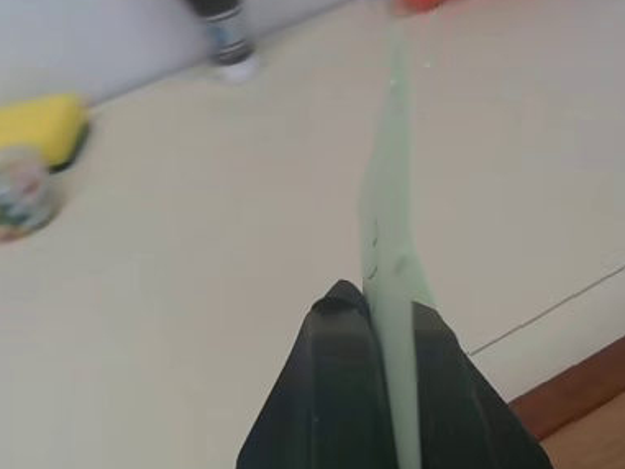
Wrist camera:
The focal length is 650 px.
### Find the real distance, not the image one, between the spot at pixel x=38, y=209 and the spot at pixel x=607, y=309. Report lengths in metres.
About 0.354 m

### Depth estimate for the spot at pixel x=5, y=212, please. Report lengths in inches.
About 16.6 in

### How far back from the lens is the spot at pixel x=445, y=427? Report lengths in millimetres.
About 65 mm

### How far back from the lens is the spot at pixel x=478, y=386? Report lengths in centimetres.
About 7.2 cm

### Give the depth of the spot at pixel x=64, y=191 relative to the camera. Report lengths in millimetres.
About 462 mm

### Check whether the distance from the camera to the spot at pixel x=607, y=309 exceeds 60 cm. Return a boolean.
False

